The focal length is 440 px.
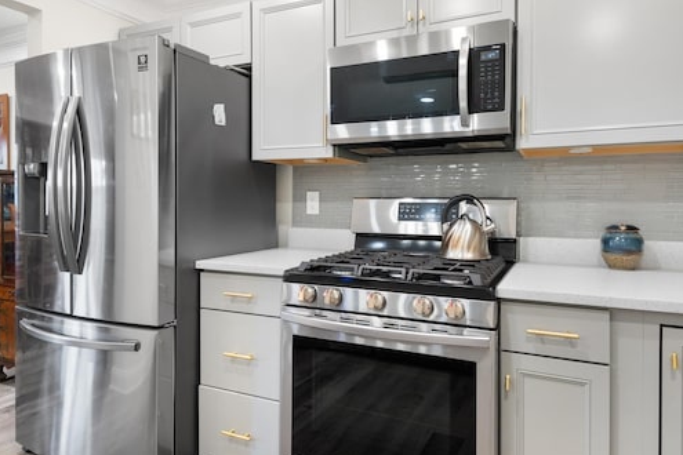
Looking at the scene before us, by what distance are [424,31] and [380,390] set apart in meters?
1.47

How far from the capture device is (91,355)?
1996mm

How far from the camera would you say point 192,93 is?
200 cm

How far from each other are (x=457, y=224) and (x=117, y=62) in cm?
155

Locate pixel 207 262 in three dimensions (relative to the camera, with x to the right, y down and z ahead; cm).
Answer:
(-58, 16, 202)

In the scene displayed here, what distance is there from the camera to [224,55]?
2.41 m

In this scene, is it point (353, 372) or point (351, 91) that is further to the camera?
point (351, 91)

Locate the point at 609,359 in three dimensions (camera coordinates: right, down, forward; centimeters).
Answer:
(81, 40, 127)

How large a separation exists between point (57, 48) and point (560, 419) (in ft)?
9.80

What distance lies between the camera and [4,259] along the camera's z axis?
11.0 ft

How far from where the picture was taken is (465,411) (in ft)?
4.64

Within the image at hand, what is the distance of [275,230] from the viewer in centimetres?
263

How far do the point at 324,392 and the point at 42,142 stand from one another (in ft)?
5.57

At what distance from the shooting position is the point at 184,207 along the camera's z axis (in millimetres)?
1971

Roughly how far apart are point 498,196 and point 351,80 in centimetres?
87

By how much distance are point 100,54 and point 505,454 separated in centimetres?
218

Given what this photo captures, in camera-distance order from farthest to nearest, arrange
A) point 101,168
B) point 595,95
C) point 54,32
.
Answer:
point 54,32 > point 101,168 > point 595,95

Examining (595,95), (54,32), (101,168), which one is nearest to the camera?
(595,95)

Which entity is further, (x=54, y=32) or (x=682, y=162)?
(x=54, y=32)

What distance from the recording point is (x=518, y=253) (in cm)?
198

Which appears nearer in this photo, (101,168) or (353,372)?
(353,372)

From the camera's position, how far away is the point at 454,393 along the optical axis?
1.43m

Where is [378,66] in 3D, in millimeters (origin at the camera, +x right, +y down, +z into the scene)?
(167, -701, 1926)
